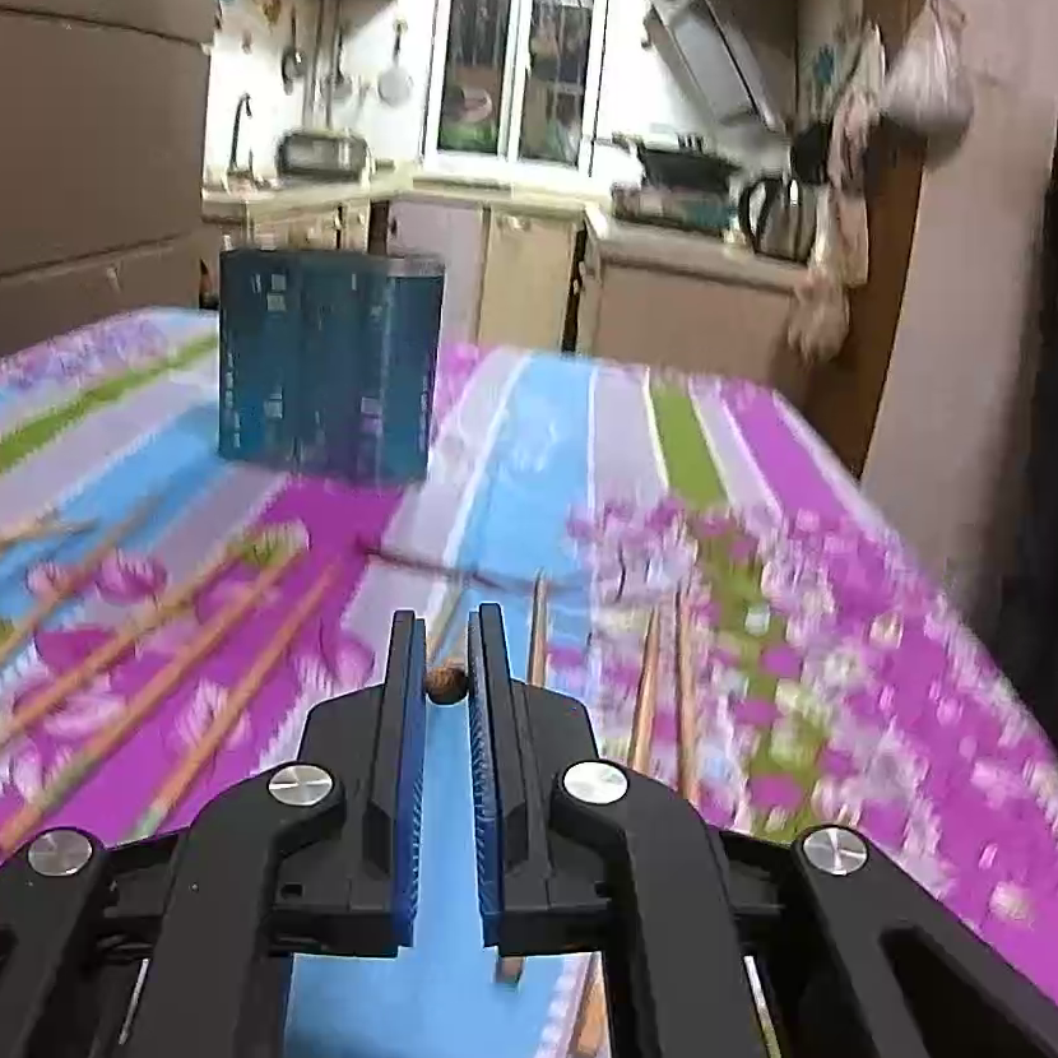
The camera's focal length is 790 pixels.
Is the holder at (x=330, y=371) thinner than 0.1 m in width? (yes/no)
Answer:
No
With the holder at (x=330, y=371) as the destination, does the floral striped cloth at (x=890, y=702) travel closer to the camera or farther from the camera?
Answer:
Farther
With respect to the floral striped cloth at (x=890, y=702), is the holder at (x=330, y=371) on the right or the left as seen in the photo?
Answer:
Left
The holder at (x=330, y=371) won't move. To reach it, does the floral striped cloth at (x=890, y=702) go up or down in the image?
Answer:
Up
